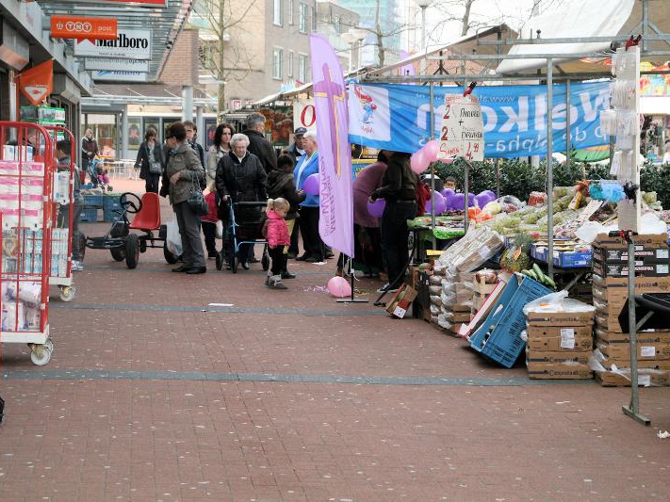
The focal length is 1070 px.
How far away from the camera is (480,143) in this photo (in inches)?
440

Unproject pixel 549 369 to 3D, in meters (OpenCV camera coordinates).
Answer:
(1.70, 0.94, 8.47)

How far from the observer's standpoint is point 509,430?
6.85 meters

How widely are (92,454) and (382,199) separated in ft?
26.9

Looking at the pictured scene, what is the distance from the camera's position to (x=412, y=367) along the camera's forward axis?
29.3 ft

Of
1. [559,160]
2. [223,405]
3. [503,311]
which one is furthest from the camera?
[559,160]

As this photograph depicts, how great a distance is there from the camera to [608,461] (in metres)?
6.18

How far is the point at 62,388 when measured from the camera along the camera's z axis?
7751mm

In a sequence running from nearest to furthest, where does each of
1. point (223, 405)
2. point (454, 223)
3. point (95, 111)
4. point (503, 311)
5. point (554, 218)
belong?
point (223, 405)
point (503, 311)
point (554, 218)
point (454, 223)
point (95, 111)

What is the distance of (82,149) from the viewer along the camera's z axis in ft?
102

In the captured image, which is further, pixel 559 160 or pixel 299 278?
pixel 559 160

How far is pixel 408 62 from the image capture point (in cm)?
1199

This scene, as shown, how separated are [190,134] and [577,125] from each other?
826 cm

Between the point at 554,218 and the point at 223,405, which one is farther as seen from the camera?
the point at 554,218

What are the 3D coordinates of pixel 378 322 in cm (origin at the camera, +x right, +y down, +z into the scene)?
(46, 76, 1138)

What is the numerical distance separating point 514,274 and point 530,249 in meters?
0.64

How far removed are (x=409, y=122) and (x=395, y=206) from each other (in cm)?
103

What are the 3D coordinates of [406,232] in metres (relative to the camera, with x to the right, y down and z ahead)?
(0.87, -0.23, 13.04)

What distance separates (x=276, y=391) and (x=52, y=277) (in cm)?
462

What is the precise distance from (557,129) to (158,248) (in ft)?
25.6

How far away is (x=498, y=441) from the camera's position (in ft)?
21.6

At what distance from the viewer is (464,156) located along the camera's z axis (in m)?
11.3

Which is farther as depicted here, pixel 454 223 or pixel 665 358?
pixel 454 223
